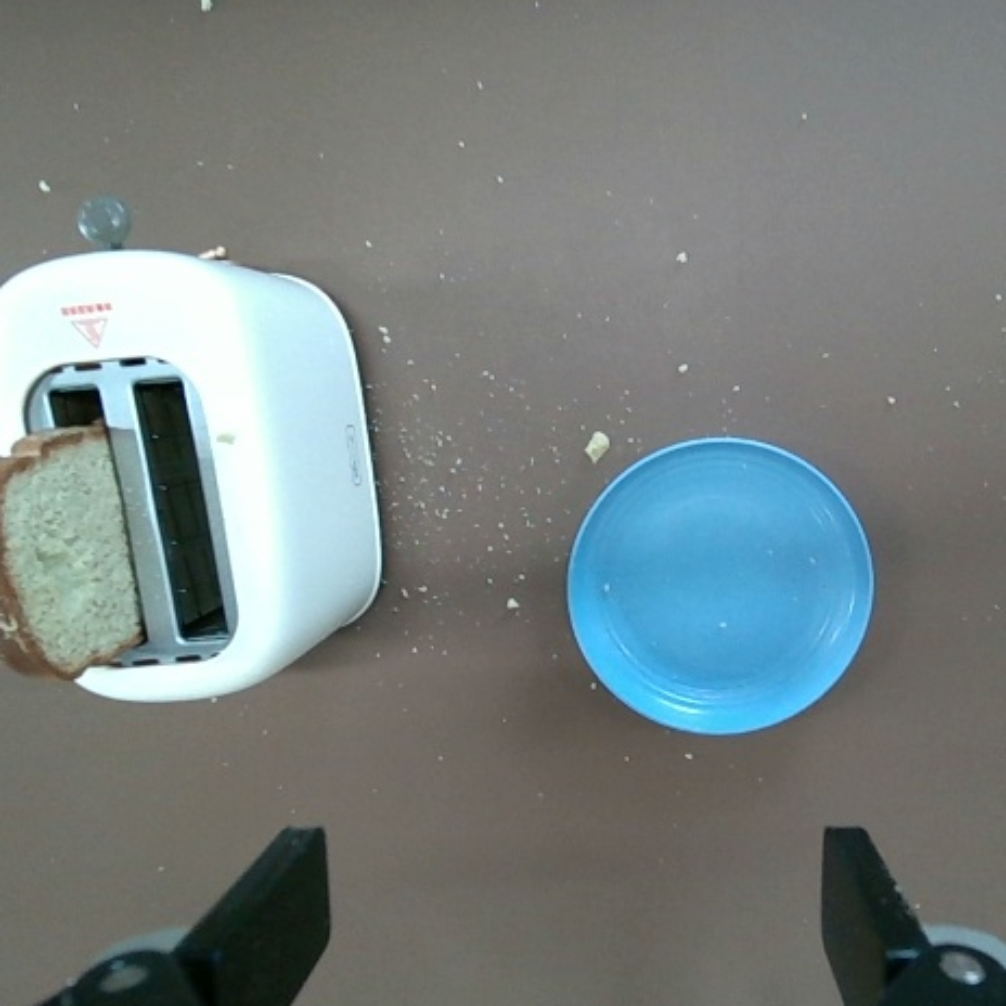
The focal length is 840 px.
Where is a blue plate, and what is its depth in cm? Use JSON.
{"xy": [718, 573], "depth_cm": 56.0}
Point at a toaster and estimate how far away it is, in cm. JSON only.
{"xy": [217, 371], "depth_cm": 39.0}
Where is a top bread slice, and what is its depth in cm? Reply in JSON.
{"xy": [44, 556], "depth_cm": 35.6}
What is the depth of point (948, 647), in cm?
57.3
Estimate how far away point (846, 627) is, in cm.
55.2
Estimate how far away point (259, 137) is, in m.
0.52
